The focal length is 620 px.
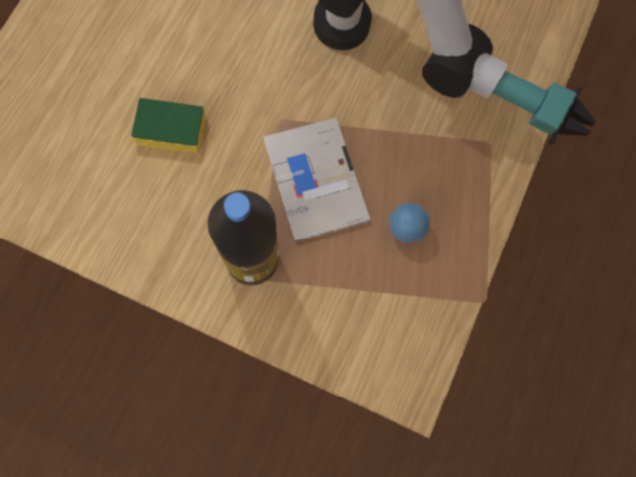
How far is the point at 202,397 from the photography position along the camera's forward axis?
1.572 metres

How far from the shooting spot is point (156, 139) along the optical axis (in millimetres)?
1012

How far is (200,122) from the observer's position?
3.357 ft

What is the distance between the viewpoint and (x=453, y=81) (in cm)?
94.7

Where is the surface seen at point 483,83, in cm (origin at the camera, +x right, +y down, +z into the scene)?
(25.4, -23.8, 94.6)

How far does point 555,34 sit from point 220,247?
0.775 meters

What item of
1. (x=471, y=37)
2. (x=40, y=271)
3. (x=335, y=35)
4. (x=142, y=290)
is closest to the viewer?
(x=471, y=37)

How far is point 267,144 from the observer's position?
3.434 feet

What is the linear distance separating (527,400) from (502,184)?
2.573 ft

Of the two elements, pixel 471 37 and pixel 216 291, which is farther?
pixel 216 291

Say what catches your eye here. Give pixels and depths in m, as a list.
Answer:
- book (316, 179): 1.036 m
- sponge (169, 125): 1.019 m

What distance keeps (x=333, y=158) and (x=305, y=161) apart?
0.048m

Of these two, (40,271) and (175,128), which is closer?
(175,128)

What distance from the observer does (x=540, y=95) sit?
94.3 cm

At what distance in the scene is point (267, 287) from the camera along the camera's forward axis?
1003 millimetres

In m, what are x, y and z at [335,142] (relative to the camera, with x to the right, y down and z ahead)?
(0.030, -0.164, 1.053)

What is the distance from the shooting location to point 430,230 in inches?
40.89

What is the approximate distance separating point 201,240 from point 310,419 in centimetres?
74.1
